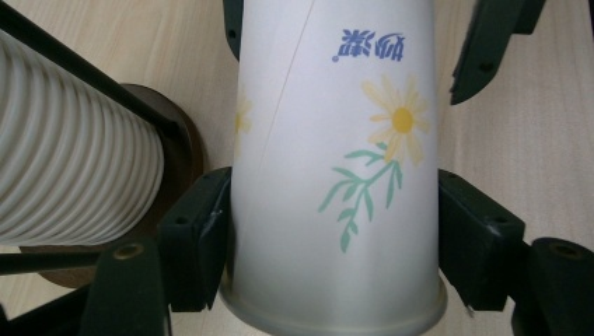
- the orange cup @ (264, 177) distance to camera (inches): no orange cup in this image
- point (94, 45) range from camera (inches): 7.7
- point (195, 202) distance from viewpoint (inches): 2.8
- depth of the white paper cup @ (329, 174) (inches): 2.2
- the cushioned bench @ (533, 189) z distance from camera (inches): not found
